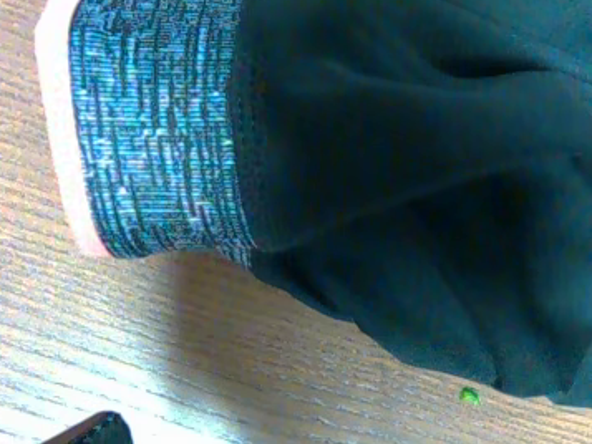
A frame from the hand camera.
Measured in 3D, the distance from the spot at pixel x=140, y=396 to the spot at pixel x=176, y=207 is 7.4cm.
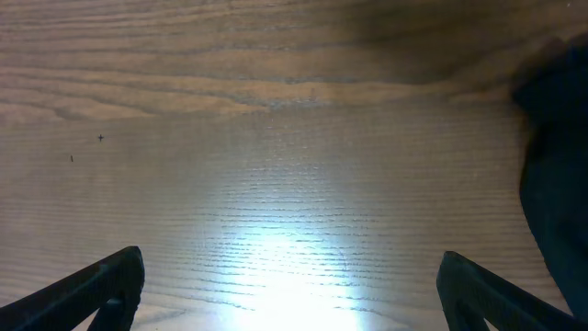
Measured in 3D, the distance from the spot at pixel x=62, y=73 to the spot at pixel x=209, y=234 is 20.5cm.
